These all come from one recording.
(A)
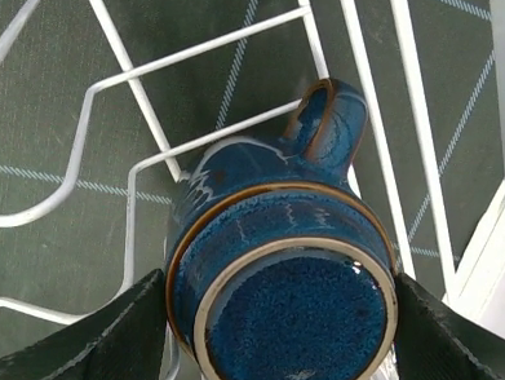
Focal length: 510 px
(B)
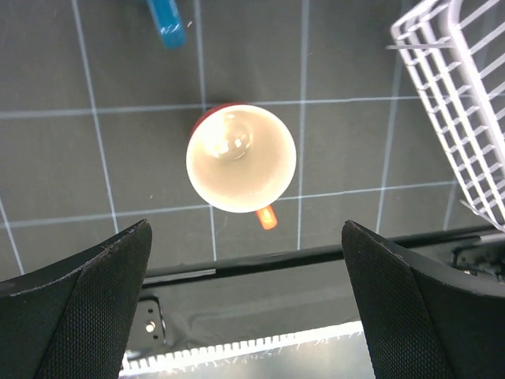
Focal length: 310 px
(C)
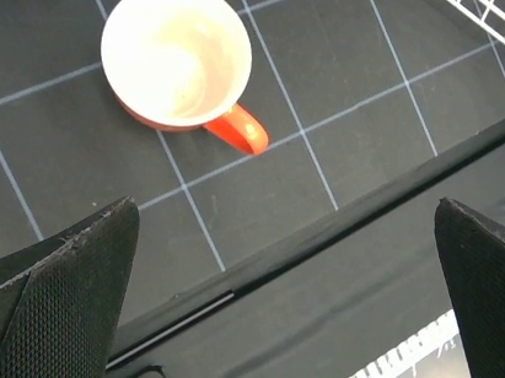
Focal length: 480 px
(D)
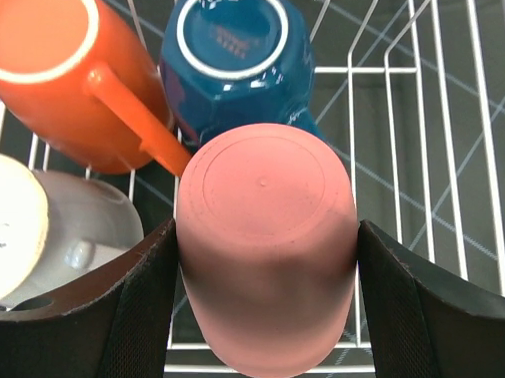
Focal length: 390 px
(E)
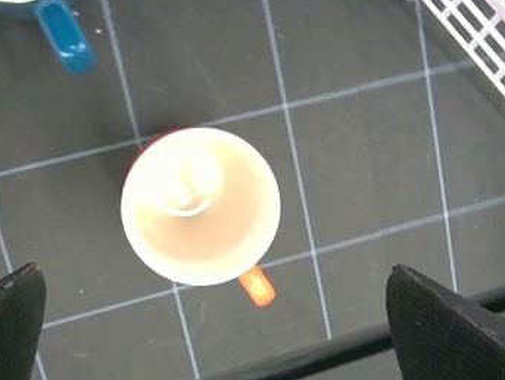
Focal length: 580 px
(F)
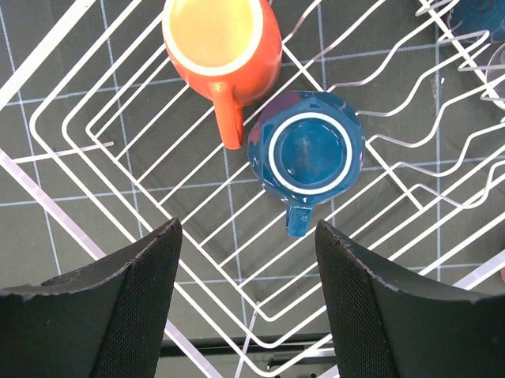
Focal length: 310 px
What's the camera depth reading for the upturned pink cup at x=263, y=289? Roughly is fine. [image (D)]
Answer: 116 mm.
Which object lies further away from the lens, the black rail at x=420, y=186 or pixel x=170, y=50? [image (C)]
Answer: The black rail at x=420, y=186.
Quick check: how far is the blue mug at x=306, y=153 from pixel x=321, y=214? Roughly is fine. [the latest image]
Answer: 153 mm.
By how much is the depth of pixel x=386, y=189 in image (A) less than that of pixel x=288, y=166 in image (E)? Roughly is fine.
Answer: 186 mm.
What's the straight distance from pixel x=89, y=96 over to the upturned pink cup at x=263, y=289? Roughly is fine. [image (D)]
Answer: 128 mm.
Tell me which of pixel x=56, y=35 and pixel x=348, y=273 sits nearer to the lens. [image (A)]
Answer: Pixel x=348, y=273.
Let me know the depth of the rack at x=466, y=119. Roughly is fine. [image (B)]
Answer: 312 mm.
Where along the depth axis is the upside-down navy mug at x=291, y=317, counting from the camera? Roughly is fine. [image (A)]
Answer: 119 mm.
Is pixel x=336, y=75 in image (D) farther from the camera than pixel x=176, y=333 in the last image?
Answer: Yep.
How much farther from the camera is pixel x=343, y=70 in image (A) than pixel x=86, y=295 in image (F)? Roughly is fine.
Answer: 140 mm.
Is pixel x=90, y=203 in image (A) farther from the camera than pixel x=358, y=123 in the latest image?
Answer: Yep.
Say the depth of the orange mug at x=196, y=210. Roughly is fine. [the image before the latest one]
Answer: 387 mm.
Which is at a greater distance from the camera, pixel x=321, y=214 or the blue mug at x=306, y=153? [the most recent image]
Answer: Pixel x=321, y=214.
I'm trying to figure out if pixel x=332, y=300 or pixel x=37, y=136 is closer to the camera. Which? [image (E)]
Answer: Pixel x=37, y=136.
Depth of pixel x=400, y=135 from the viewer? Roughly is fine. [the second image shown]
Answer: 365 mm.
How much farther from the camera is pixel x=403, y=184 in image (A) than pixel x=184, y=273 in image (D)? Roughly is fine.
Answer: 96 mm.
